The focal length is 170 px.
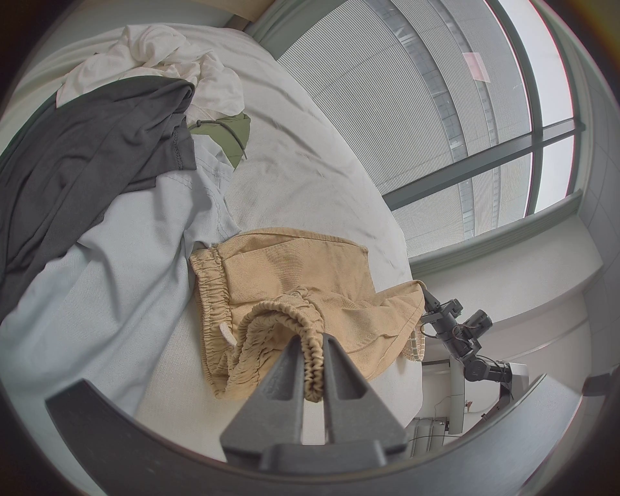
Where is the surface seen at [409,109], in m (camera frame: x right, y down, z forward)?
(0.648, -0.901, 0.780)

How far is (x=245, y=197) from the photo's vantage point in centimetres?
23.5

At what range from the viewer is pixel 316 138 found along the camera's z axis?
1.731ft

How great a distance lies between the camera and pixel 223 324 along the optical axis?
0.463 ft

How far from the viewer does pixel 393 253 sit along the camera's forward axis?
852 mm

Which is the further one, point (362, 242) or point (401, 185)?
point (401, 185)

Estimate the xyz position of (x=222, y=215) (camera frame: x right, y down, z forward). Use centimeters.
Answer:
(-10.0, -3.7, 17.6)

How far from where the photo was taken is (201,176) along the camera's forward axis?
150 millimetres

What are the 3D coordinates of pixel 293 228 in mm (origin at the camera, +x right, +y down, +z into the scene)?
(-28, -36, 296)

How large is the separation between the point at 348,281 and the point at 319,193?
8.86 inches

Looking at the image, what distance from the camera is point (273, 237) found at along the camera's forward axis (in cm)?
23.6

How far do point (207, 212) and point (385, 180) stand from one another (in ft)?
4.68

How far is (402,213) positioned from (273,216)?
1.43 m

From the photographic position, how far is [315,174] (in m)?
0.43

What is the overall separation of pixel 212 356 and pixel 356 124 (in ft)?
4.24

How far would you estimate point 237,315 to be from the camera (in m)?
0.16

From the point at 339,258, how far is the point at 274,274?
0.20m

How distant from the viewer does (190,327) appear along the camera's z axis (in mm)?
133

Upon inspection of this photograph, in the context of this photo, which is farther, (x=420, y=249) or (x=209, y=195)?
(x=420, y=249)

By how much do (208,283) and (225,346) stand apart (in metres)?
0.06

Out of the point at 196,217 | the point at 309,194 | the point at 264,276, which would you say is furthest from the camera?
the point at 309,194

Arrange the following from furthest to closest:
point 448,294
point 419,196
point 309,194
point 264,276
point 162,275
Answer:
point 448,294 > point 419,196 > point 309,194 > point 264,276 > point 162,275

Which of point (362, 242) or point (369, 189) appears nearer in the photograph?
point (362, 242)
